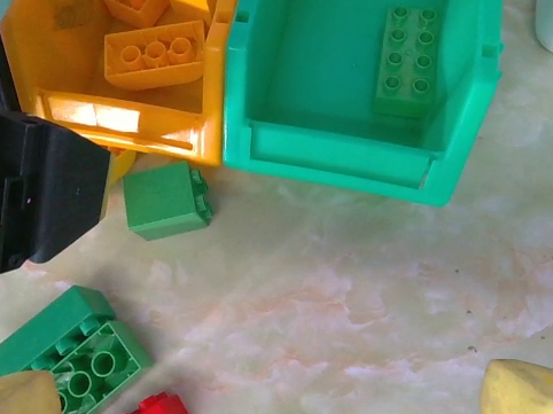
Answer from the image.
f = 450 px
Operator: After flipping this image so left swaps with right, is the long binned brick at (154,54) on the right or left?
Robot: right
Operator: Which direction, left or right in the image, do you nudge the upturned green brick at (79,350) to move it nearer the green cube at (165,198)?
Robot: right
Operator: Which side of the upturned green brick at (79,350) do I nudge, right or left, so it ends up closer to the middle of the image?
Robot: left
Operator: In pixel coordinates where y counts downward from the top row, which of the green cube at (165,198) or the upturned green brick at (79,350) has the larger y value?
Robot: the upturned green brick
